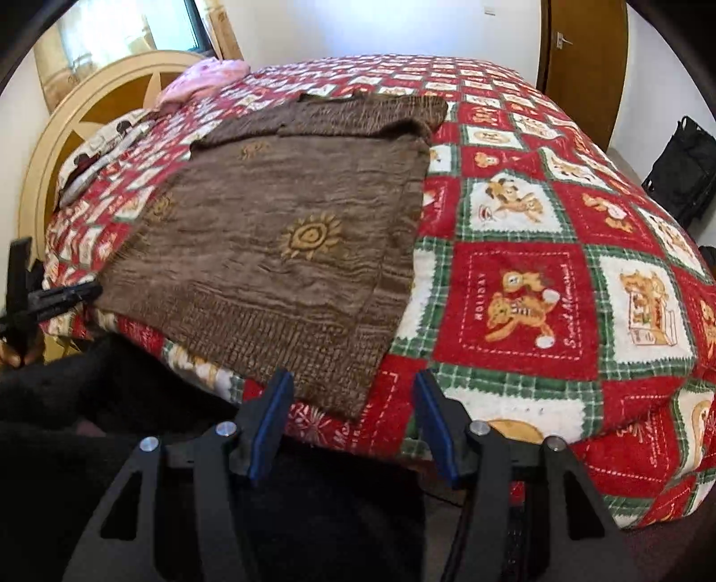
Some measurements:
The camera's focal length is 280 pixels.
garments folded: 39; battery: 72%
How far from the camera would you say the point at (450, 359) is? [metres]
0.133

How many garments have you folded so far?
You have folded 39 garments so far.

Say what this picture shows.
A brown knit garment is spread out on a bed with a patchwork-style cover, with gripper jaws in front of it.

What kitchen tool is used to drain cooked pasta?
A colander

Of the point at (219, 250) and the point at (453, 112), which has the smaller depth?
point at (219, 250)

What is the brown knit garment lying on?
It is lying on a bed with a red, white and green patterned cover.

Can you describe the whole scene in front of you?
You are in a bedroom, facing a bed covered in a red, white and green patterned cover with cartoon bears on it. A brown knit garment is laid out on the bed, and something pink lies near the wooden headboard. There is a curtained window on the left, and a brown door and a black bag on the right.

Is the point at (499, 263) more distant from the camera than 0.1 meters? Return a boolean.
True

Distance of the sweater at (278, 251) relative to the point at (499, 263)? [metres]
0.166

